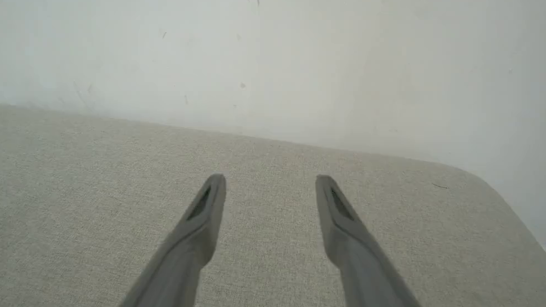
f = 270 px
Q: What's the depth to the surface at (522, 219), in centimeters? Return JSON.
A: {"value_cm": 61}
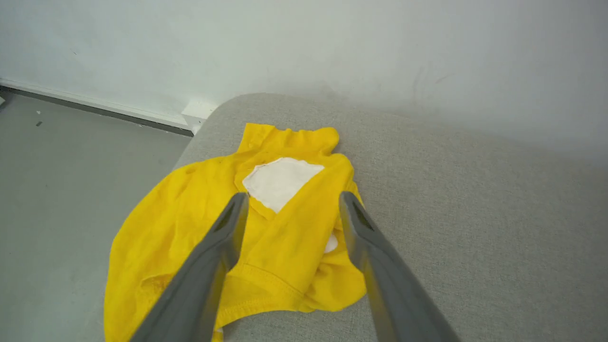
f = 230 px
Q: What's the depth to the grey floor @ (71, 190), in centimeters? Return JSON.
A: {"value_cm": 73}
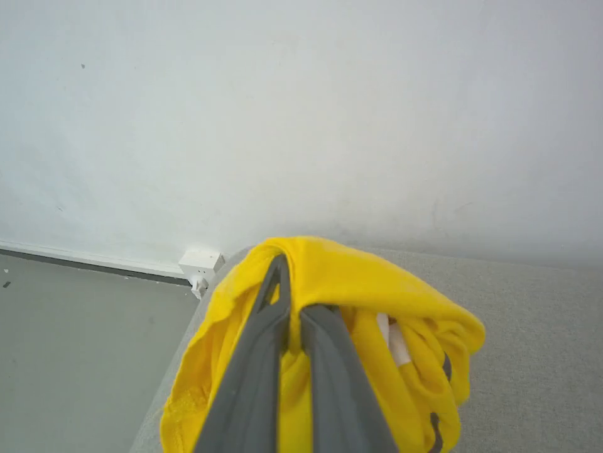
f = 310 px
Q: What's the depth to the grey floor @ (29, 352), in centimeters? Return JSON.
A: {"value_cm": 77}
